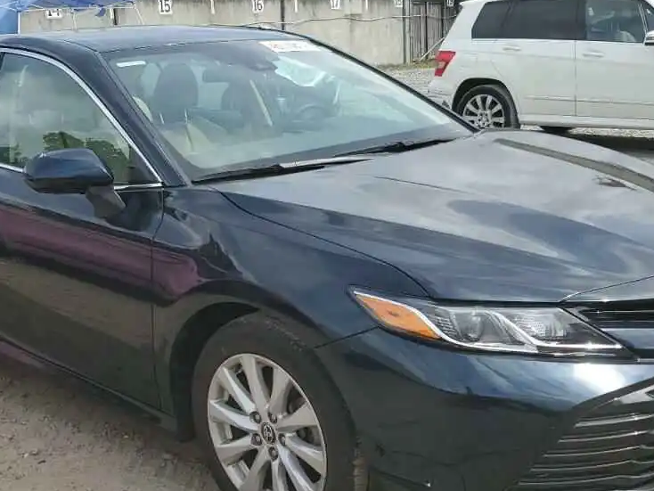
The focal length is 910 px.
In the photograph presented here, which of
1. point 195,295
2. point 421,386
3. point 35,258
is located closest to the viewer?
point 421,386

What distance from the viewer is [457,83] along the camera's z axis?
35.0 feet

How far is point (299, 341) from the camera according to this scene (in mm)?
2626

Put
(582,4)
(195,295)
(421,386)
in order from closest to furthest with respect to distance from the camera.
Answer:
(421,386)
(195,295)
(582,4)

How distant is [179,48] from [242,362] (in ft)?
5.04

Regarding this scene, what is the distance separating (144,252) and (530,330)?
1351mm

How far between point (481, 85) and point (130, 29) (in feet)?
23.0

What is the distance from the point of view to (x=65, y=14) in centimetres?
2133

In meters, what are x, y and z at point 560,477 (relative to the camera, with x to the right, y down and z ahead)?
(0.61, 0.61, 2.37)

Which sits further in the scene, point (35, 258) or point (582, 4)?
point (582, 4)

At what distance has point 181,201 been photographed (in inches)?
120

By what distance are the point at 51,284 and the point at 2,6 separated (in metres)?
13.5

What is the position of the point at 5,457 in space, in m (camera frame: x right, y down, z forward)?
(-1.29, 0.85, 3.65)

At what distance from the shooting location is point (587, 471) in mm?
2371

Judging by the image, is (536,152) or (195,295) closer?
(195,295)

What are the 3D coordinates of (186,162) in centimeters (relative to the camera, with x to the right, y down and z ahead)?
(-49, -29, 319)

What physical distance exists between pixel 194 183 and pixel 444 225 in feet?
2.92

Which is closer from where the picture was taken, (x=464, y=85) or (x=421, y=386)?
(x=421, y=386)

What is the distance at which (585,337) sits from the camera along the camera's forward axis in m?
2.39

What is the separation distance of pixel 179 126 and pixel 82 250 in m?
0.57

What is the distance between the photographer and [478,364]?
7.74ft

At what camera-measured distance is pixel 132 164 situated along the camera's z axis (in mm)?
3227

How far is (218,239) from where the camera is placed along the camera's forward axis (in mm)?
2877
